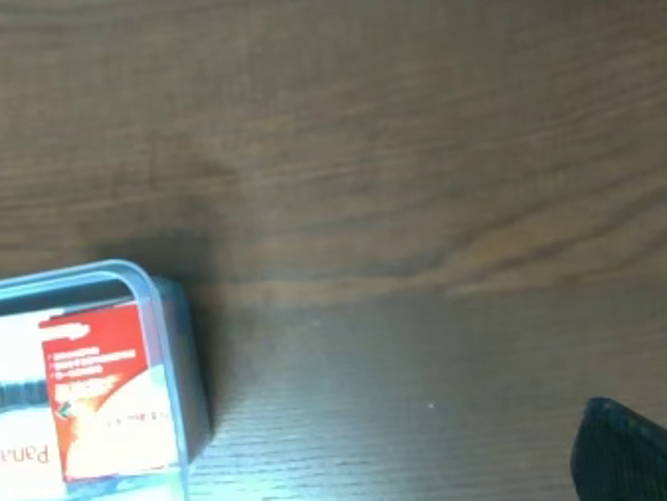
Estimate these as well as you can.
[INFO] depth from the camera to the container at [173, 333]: 0.35 metres
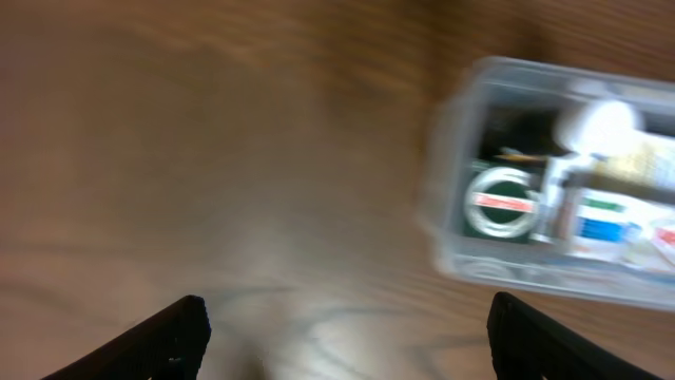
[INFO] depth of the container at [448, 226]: 0.30 metres
